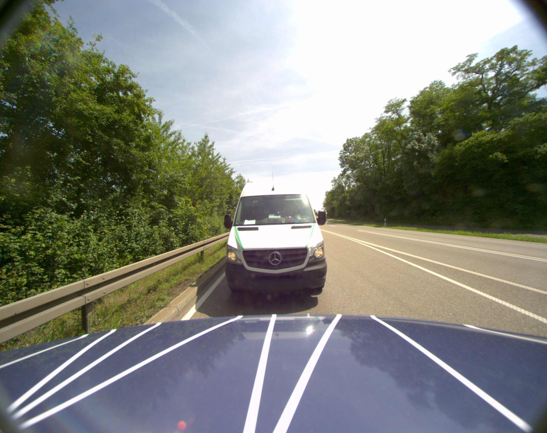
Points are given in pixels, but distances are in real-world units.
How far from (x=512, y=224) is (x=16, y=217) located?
27.7 m

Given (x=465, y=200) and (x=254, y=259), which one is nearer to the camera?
(x=254, y=259)

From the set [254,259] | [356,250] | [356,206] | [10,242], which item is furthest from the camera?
[356,206]

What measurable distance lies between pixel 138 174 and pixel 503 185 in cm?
2694

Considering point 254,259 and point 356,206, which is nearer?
point 254,259

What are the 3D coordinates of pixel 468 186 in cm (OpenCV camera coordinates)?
(2349, -387, 2325)

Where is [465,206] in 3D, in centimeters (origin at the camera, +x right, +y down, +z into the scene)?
(2059, -126, 2073)

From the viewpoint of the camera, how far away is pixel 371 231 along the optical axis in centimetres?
1811

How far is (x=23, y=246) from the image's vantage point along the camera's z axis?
3.57 meters

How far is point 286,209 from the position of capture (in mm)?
5451

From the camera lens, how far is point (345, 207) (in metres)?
61.3

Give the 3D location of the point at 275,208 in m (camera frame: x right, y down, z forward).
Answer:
(0.02, -0.29, 5.41)

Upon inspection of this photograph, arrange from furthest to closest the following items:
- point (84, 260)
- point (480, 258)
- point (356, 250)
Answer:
point (356, 250) → point (480, 258) → point (84, 260)

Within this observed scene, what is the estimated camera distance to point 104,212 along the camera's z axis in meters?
5.63

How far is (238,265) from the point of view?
3192 mm

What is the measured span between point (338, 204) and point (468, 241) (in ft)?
208

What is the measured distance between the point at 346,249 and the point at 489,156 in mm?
18590

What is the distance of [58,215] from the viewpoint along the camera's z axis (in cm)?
459

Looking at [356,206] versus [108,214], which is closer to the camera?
[108,214]

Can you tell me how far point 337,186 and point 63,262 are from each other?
70093mm

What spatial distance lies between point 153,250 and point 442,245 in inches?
520

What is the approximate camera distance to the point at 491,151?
17533mm

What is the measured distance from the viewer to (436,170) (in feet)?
69.9
